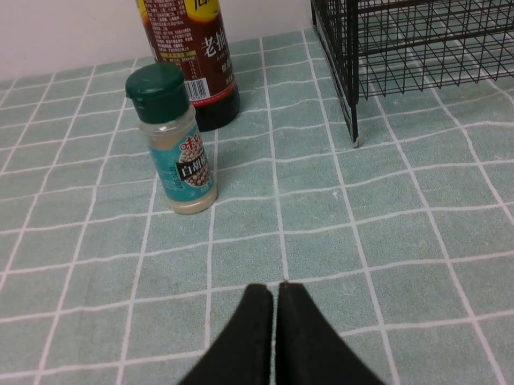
Teleop here, how wide is the shaker so I can set the jaws? (Unit: cm) Answer: 3.4 cm
How long do you think the shaker is? (Unit: cm) Answer: 10.6 cm
Say the depth of the shaker. (Unit: cm) Answer: 30.9 cm
